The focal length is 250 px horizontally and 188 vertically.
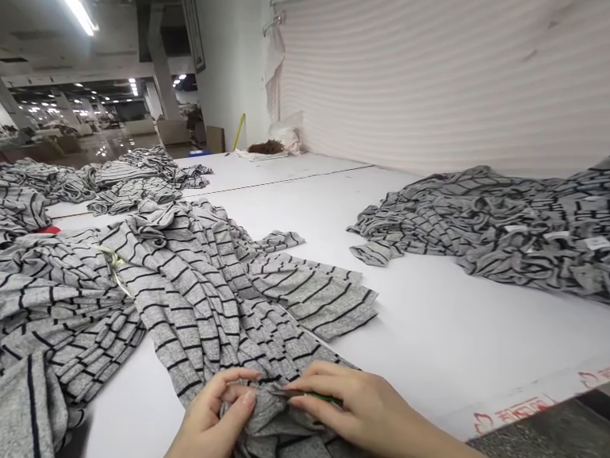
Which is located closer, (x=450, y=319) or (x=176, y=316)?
(x=176, y=316)

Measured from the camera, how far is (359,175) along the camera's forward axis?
150.1cm

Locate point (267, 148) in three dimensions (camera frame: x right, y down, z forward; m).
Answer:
(-0.285, -0.781, 1.900)

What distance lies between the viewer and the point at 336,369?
0.27m

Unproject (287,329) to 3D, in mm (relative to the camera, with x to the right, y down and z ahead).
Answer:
(-28, 230, 418)

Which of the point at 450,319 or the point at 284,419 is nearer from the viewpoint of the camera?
the point at 284,419

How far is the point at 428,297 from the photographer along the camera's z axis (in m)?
0.59

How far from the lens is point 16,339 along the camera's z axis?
0.793 ft

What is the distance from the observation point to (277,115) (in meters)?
2.26

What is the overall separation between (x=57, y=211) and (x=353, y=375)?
1.42 metres

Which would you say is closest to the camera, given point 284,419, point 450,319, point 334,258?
point 284,419

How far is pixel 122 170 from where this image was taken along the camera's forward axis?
1114 mm

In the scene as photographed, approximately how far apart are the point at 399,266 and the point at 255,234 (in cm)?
40.0

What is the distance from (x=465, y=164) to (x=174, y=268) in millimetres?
1290

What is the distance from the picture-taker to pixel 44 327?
0.27 metres

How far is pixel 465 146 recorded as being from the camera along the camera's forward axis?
4.085 feet

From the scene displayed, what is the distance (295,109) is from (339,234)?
176.5cm

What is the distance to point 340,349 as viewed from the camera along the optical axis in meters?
0.42

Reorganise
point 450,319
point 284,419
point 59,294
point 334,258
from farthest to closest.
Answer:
point 334,258 > point 450,319 > point 59,294 > point 284,419

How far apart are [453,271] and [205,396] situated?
65.0 centimetres

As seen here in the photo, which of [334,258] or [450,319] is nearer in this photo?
[450,319]

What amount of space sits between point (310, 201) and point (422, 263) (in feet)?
1.77

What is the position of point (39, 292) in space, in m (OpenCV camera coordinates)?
(-0.404, 0.128, 0.274)
